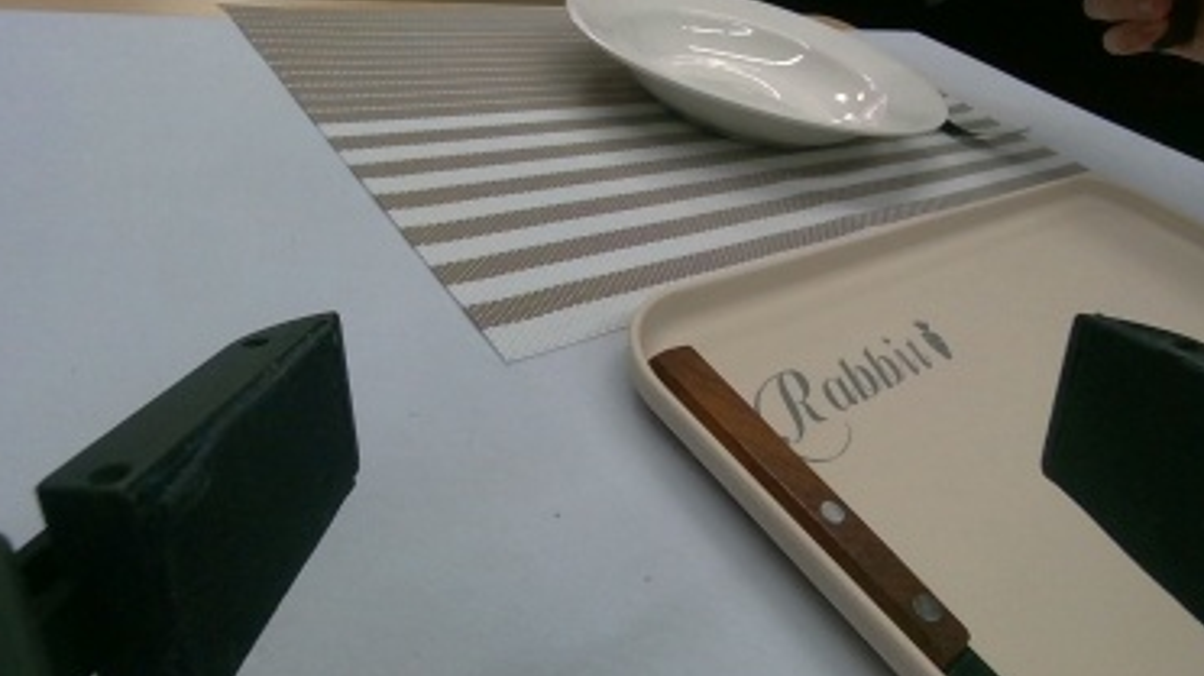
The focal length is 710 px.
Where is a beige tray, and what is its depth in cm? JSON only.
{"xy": [946, 299], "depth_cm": 27.9}
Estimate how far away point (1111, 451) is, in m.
0.09
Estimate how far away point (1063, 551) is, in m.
0.19
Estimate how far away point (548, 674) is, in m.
0.13
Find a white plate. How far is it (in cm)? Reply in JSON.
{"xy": [778, 79], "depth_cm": 44.1}
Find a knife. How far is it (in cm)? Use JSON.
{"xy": [804, 496], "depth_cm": 16.5}
